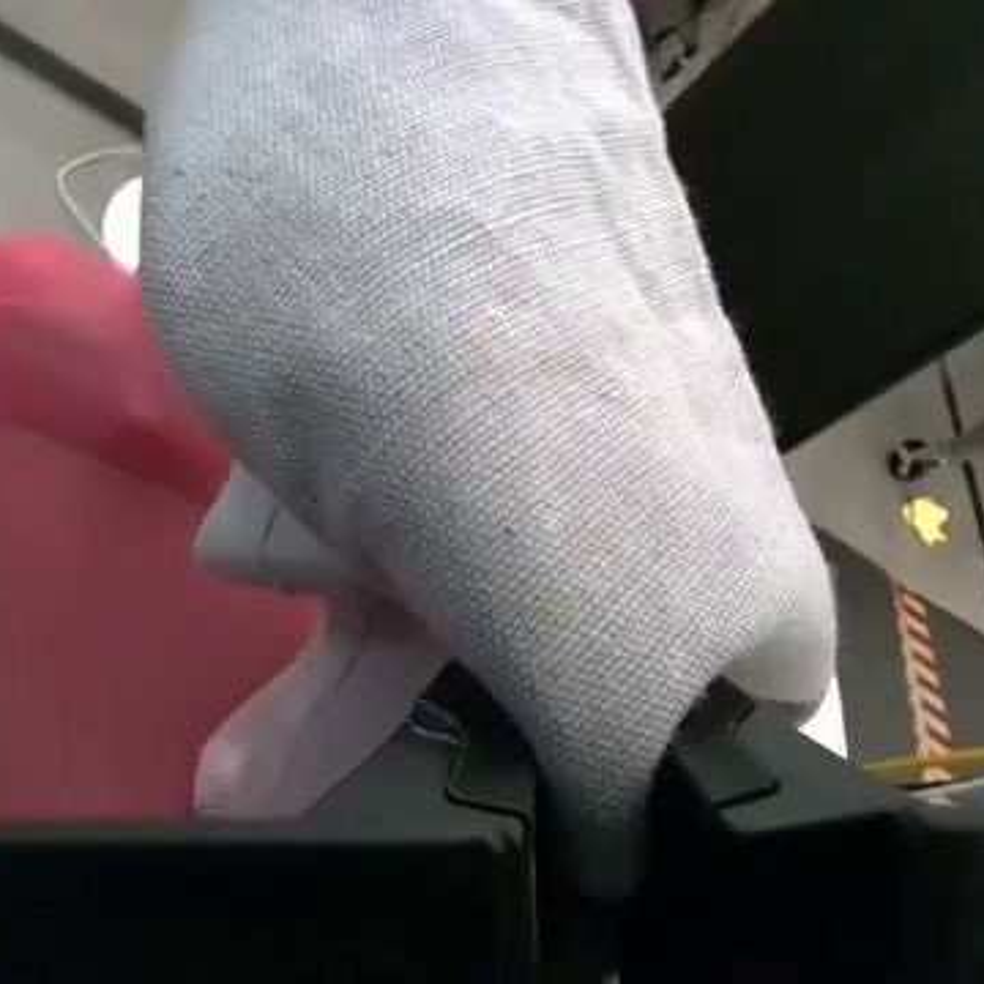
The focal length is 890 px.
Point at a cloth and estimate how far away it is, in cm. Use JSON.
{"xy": [441, 323], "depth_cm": 8.2}
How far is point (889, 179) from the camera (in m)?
1.201
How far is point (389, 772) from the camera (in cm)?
6.4
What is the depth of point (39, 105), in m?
1.318
